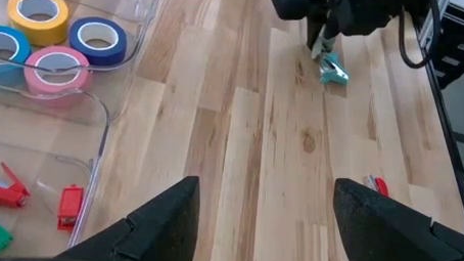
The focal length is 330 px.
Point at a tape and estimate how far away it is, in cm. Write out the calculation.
Position in the image: (92, 27)
Opposite edges: (70, 41), (126, 41)
Size in the image = 126 - 70 = 56 px
Physical size ≈ 6.0 cm
Depth = focal length * physical size / size in the image = 330 * 6.0 / 56 = 35.4 cm
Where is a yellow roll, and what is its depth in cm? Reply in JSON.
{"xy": [29, 3], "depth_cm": 37.5}
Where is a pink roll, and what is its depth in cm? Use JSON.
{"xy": [56, 56], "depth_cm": 35.3}
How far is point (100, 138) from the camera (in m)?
0.354
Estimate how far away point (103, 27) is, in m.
0.391
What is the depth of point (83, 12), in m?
0.428
